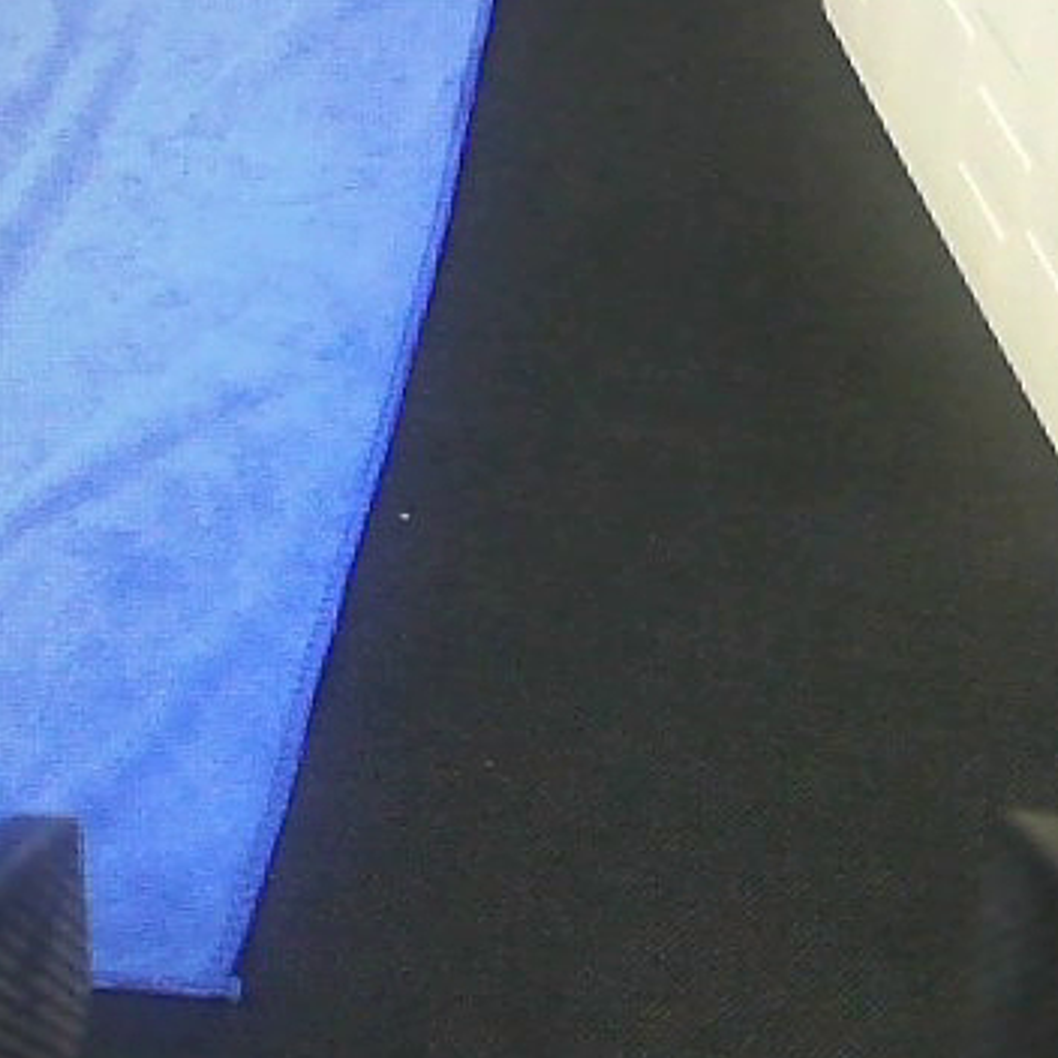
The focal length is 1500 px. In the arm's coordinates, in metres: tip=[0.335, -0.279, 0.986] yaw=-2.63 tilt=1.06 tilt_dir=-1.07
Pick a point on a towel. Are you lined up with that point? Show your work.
Towel: at (1, 247)
Going straight down, the gripper lands: below the picture
Offset right in the picture ≈ -0.156 m
Offset up in the picture ≈ 0.333 m
Picture right, in the arm's axes = (cos(yaw), sin(yaw)) = (cos(-2.63), sin(-2.63)) = (-0.872, -0.490)
Picture up, in the arm's axes = (-sin(yaw), cos(yaw)) = (0.490, -0.872)
Move = offset right × picture right + offset up × picture up = -0.156 × (-0.872, -0.490) + 0.333 × (0.490, -0.872) = (0.299, -0.214) m
Goal = tip + move = (0.335, -0.279) + (0.299, -0.214) = (0.634, -0.493) m
Length of the move = √(0.299² + (-0.214)²) = 0.368 m
Lined up (within 0.02 m)? 0.368 ≥ 0.02, so no
